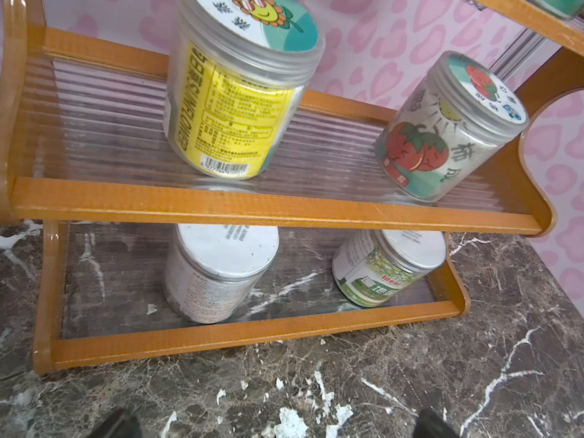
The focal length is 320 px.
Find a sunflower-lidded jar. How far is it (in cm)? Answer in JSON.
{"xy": [247, 50], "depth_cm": 15.3}
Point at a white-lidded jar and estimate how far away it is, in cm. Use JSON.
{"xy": [218, 258], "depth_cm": 23.1}
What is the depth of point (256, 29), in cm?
15.8
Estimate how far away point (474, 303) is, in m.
0.494
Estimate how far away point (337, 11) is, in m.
0.466
